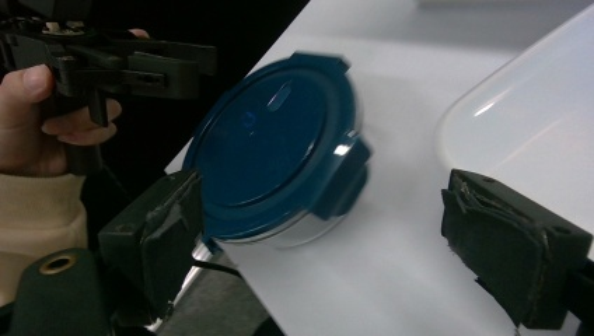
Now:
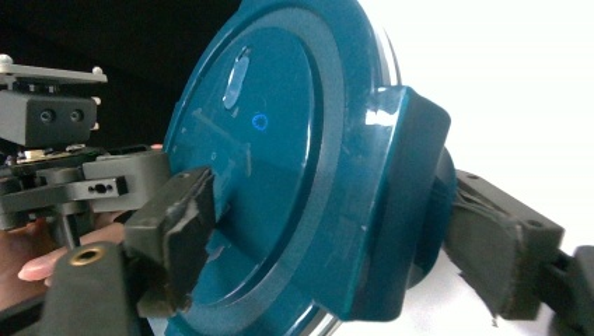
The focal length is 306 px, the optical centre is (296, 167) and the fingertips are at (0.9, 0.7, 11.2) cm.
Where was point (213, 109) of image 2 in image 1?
[259, 106]
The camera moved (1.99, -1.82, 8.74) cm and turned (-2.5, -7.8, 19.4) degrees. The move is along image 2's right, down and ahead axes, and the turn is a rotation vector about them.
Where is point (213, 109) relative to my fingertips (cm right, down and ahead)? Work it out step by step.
In image 1: (259, 106)
Lens distortion: small
With the camera's turn undone = (259, 106) rotated by (2.5, 7.8, -19.4) degrees = (280, 102)
Disparity in x = 280 - 213 = 67 px
Pixels from centre = 280 - 296 = -16 px
Depth = (focal length * move right - pixels from centre * move ahead) / disparity = (306 * 1.99 - (-16) * 8.74) / 67 = (608.94 - (-139.84)) / 67 = 748.78 / 67 = 11.2 cm
Right of the camera = (x - centre x) * depth / focal length = (213 - 296) * 11.2 / 306 = -3.0 cm
Down from the camera = (y - centre y) * depth / focal length = (109 - 167) * 11.2 / 306 = -2.1 cm
From the fingertips = (right, down, depth) - fingertips = (-3.0, -2.1, 11.2) - (0.9, 0.7, 11.2) = (-3.9, -2.8, 0.0) cm
If I closed now, would that point be between the fingertips? no
